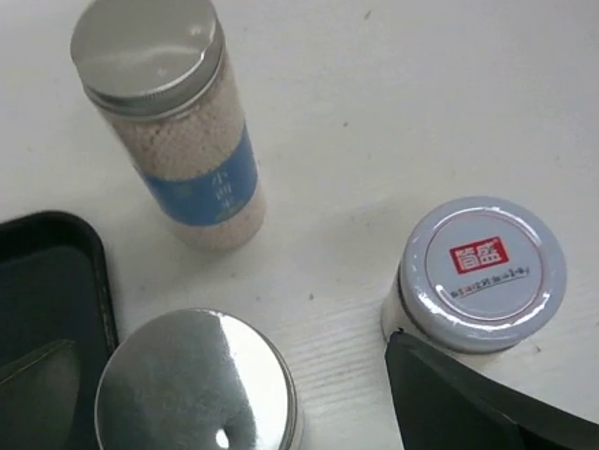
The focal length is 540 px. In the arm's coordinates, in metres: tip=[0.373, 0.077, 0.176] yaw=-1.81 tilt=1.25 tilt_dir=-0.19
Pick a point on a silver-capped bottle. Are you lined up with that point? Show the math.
Silver-capped bottle: at (198, 409)
Where the gripper would land if it went straight down: (238, 357)
Offset right in the image ≈ -0.012 m
Offset up in the image ≈ -0.015 m
Image right, in the arm's axes = (cos(yaw), sin(yaw)) = (cos(-1.81), sin(-1.81)) = (-0.237, -0.972)
Image up, in the arm's axes = (-sin(yaw), cos(yaw)) = (0.972, -0.237)
Move = offset right × image right + offset up × image up = -0.012 × (-0.237, -0.972) + (-0.015) × (0.972, -0.237) = (-0.012, 0.015) m
Goal = tip + move = (0.373, 0.077) + (-0.012, 0.015) = (0.361, 0.092) m
Distance to move = √((-0.012)² + 0.015²) = 0.019 m
Lined up (within 0.02 m)? 0.019 < 0.02, so yes
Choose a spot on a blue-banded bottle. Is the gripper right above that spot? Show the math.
Blue-banded bottle: at (178, 118)
Where the gripper would land if it went straight down: (238, 357)
Offset right in the image ≈ -0.025 m
Offset up in the image ≈ 0.099 m
Image right, in the arm's axes = (cos(yaw), sin(yaw)) = (cos(-1.81), sin(-1.81)) = (-0.237, -0.972)
Image up, in the arm's axes = (-sin(yaw), cos(yaw)) = (0.972, -0.237)
Move = offset right × image right + offset up × image up = -0.025 × (-0.237, -0.972) + 0.099 × (0.972, -0.237) = (0.102, 0.001) m
Goal = tip + move = (0.373, 0.077) + (0.102, 0.001) = (0.475, 0.078) m
Distance to move = √(0.102² + 0.001²) = 0.102 m
Lined up (within 0.02 m)? 0.102 ≥ 0.02, so no
